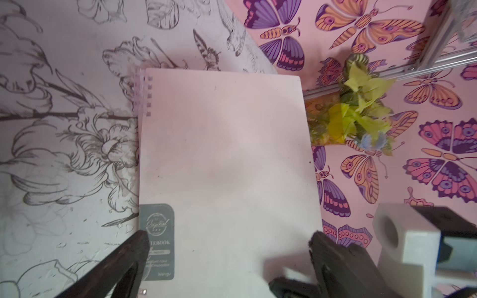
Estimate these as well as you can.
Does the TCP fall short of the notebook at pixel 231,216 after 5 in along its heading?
nope

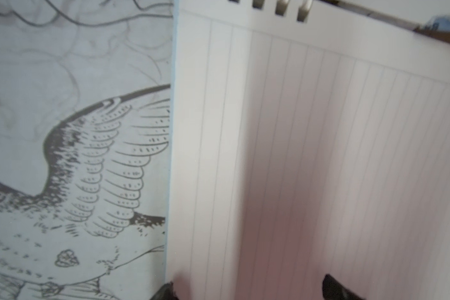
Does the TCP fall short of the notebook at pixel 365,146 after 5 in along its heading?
nope

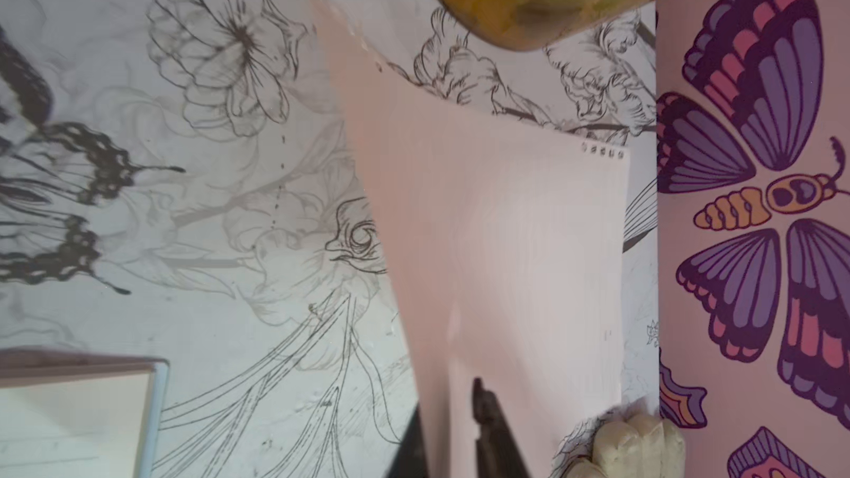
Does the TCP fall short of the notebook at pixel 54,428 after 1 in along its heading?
nope

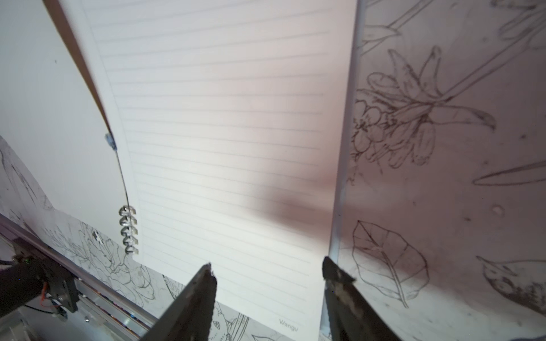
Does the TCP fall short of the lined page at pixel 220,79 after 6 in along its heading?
nope

